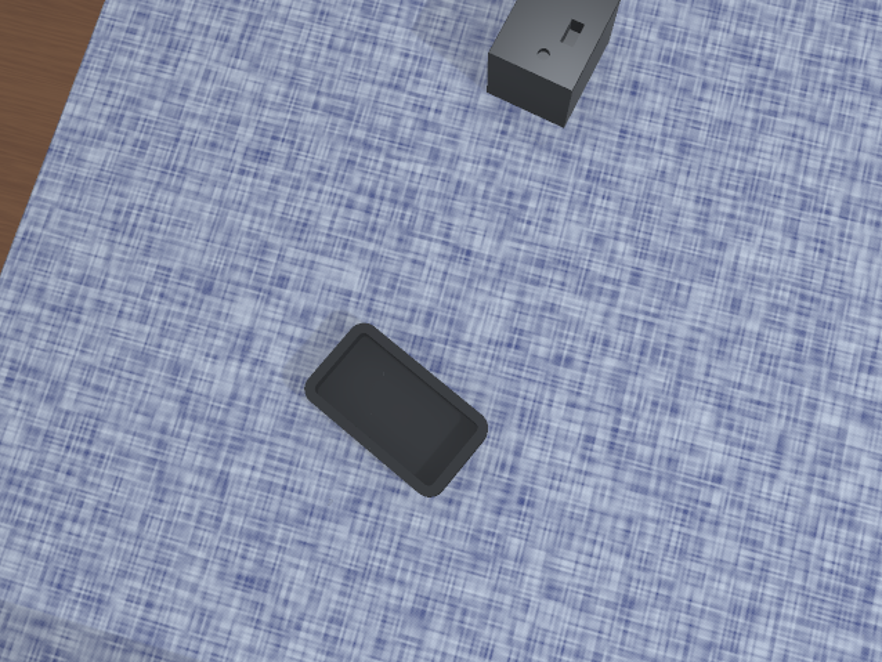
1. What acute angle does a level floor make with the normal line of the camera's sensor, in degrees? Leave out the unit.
78
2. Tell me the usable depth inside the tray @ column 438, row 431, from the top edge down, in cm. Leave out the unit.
1
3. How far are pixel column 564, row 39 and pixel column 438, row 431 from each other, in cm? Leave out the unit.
27
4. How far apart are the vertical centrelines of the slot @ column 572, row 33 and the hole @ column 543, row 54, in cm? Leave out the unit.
2
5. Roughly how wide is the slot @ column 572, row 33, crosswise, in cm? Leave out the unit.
1
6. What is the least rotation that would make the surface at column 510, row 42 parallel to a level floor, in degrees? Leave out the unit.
0
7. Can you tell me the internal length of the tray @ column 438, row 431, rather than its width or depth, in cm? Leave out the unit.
10
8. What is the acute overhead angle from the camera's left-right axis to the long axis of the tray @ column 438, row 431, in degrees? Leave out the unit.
40
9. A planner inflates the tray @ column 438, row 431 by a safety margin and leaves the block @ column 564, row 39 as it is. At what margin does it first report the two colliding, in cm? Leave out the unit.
18
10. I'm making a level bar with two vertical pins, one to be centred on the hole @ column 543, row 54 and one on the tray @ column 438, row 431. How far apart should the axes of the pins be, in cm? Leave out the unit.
24
